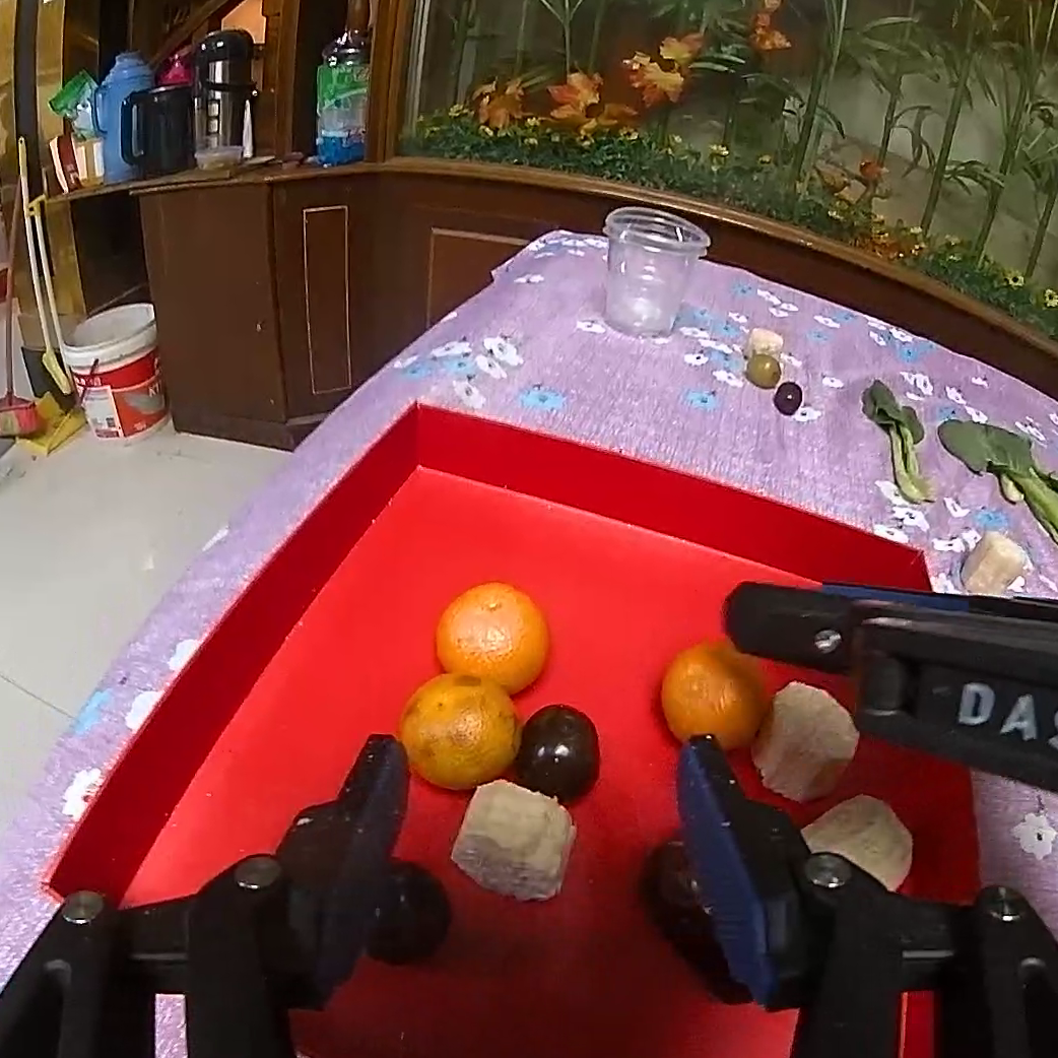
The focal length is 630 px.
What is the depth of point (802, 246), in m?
1.05
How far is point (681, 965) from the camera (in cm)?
14.3
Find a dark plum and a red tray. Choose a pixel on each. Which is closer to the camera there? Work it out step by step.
Dark plum: pixel (557, 767), depth ~ 16.4 cm
Red tray: pixel (649, 503), depth ~ 26.1 cm
Depths: 16.4 < 26.1
Answer: dark plum
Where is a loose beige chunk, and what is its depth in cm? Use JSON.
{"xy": [994, 564], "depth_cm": 26.2}
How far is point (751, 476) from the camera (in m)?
0.32
